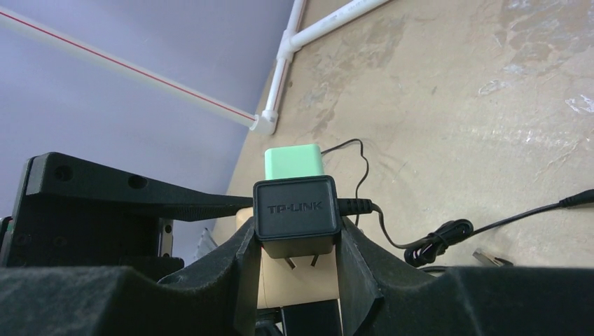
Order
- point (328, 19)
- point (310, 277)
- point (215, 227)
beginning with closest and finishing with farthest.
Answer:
point (310, 277), point (328, 19), point (215, 227)

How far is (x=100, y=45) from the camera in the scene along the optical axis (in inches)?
22.42

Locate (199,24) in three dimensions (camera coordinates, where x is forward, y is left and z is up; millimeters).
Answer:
(650, 223, 319)

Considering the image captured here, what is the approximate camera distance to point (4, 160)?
533mm

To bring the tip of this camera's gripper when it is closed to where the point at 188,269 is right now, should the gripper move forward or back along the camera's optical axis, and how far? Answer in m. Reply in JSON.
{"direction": "back", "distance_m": 0.063}

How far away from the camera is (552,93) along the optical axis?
25.1cm

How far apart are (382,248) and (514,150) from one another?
23.0 cm

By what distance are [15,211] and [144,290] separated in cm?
14.7

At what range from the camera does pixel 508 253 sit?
9.61 inches

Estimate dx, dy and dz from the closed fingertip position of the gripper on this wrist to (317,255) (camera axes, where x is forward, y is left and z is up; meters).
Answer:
(0.009, -0.010, -0.017)

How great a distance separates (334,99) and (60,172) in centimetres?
40.3

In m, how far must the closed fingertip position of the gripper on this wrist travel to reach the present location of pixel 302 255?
0.017

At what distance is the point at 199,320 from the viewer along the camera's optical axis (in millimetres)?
54

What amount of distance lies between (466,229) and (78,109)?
26.39 inches

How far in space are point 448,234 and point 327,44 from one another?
1.380ft

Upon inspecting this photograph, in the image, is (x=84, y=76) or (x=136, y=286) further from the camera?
(x=84, y=76)

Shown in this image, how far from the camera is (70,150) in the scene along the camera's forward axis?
57.8 cm

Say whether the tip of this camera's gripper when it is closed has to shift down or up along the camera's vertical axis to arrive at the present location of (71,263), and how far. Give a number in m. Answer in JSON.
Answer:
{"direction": "down", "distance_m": 0.020}

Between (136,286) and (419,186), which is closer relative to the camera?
(136,286)

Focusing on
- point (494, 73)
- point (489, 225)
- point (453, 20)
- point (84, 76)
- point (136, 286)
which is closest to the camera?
point (136, 286)

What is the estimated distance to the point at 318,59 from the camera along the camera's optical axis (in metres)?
0.569

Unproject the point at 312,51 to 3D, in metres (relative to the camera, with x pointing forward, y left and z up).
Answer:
(0.597, -0.018, 0.238)

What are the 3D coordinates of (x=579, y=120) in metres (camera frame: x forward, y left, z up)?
(0.232, -0.214, 0.040)

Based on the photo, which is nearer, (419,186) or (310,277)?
(310,277)

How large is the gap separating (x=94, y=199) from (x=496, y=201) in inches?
11.62

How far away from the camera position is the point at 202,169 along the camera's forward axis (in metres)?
0.719

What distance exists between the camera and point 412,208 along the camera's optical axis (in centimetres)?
32.6
